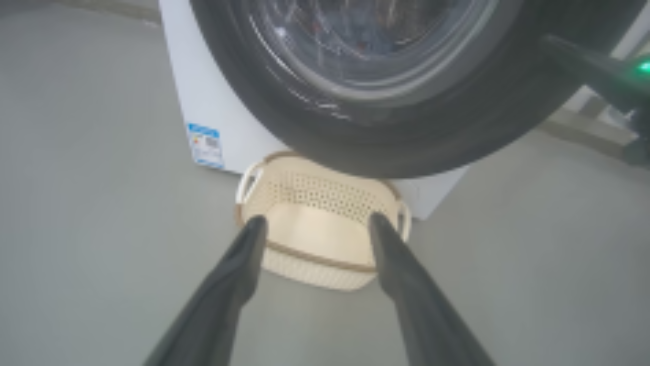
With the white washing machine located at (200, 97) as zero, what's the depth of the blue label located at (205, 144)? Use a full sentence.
How much farther the blue label located at (205, 144) is than the white washing machine located at (200, 97) from the camera: 8.6 cm.
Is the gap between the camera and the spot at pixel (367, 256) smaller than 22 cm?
no
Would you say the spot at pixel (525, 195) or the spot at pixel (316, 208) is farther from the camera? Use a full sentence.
Out of the spot at pixel (525, 195) and the spot at pixel (316, 208), the one further from the camera is the spot at pixel (525, 195).
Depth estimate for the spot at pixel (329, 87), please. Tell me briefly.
The depth of the spot at pixel (329, 87) is 40.3 cm.
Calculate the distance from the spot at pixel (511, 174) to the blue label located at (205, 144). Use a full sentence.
The straight-line distance between the spot at pixel (511, 174) and the blue label located at (205, 144) is 95.6 cm.
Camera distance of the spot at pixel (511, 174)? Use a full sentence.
The camera sees the spot at pixel (511, 174) at a depth of 86.7 cm.
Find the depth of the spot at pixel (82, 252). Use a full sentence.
The spot at pixel (82, 252) is at a depth of 43.5 cm.
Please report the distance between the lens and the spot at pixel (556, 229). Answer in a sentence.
The distance between the camera and the spot at pixel (556, 229) comes out to 72.1 cm.
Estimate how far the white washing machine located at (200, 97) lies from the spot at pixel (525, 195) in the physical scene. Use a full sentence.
The straight-line distance between the spot at pixel (525, 195) and the white washing machine located at (200, 97) is 95.2 cm.
